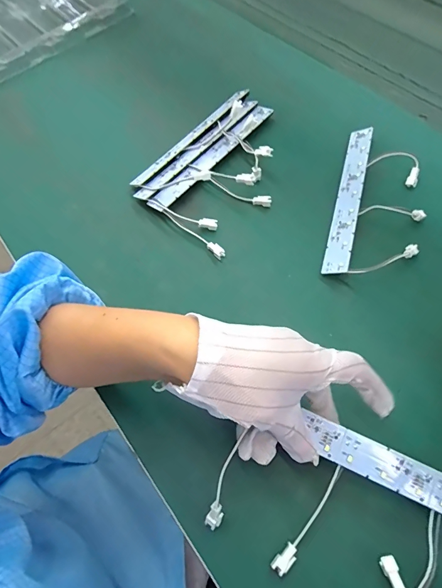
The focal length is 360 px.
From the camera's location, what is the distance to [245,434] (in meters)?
0.255

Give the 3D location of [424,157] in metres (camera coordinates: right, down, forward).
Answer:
(0.225, -0.152, 0.401)

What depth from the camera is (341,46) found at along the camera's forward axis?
0.514 m

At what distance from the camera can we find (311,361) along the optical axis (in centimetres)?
22.5

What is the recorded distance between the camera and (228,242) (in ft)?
1.217

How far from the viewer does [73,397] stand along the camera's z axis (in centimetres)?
101.6

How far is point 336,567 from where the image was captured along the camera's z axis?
242 millimetres

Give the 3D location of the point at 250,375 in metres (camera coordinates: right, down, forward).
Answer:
(0.017, 0.048, 0.213)

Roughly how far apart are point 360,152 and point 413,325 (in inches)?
7.80

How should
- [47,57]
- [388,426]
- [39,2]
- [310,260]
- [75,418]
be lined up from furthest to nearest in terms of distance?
[75,418]
[39,2]
[47,57]
[310,260]
[388,426]

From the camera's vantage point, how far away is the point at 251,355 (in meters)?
0.215

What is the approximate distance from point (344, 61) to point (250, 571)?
1.900ft

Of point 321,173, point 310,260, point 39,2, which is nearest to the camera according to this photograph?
point 310,260

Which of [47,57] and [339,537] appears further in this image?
[47,57]

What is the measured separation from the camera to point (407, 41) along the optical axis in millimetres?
558

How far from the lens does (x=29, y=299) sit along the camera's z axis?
0.230 meters

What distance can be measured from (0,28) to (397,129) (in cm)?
60.3

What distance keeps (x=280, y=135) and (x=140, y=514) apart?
46.3 cm

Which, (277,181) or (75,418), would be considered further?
(75,418)

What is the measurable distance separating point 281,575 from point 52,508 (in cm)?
26.5

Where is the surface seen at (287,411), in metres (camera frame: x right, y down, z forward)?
(0.043, 0.075, 0.230)

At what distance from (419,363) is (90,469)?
1.260ft

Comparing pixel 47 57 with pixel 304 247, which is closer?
pixel 304 247
